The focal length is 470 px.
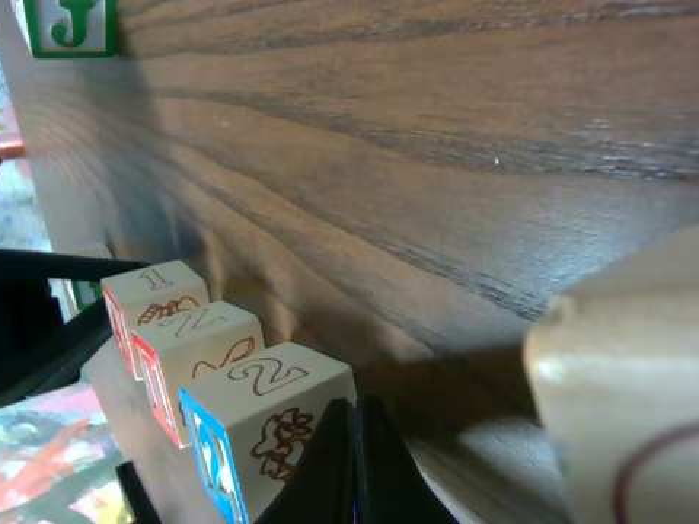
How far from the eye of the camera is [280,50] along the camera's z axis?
0.093 meters

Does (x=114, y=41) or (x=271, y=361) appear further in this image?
(x=114, y=41)

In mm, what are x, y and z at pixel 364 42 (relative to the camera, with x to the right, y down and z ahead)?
(2, -35, 74)

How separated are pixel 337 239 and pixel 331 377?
2.9 centimetres

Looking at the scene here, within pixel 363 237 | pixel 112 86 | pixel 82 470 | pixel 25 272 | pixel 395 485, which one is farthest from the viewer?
pixel 82 470

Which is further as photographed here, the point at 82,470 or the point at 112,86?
the point at 82,470

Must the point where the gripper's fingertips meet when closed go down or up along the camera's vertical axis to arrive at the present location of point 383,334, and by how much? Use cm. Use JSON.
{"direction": "up", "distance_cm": 2.1}

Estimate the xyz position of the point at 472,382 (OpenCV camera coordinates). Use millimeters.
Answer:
(19, 19, 75)

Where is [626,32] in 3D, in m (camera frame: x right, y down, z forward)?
(0.027, -0.022, 0.045)

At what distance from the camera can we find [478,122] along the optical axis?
6.1 cm

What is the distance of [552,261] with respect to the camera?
0.190 ft

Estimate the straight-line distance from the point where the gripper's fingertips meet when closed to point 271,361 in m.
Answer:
0.025

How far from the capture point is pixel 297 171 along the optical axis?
0.324 ft

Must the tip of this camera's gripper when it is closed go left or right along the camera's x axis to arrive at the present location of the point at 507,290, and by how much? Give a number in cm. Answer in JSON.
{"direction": "right", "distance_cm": 2.2}

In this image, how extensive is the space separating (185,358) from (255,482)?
0.151 ft

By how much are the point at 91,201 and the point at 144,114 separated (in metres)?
0.183

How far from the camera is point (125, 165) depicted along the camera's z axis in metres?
0.217

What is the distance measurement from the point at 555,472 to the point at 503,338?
0.065ft

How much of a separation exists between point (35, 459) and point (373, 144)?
1.393 meters

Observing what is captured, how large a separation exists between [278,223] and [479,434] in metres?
0.063

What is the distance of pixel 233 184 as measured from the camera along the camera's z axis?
12.6 cm

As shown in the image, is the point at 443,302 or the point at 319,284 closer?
the point at 443,302

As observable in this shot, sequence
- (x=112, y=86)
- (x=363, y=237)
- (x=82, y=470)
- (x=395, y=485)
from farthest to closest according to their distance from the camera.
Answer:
(x=82, y=470)
(x=112, y=86)
(x=363, y=237)
(x=395, y=485)

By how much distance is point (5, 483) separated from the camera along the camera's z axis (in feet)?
3.596

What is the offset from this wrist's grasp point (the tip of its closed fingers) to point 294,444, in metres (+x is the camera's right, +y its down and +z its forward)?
(-0.010, 0.002, -0.001)

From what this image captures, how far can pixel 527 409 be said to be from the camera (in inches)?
2.64

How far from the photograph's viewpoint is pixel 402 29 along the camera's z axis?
0.067 metres
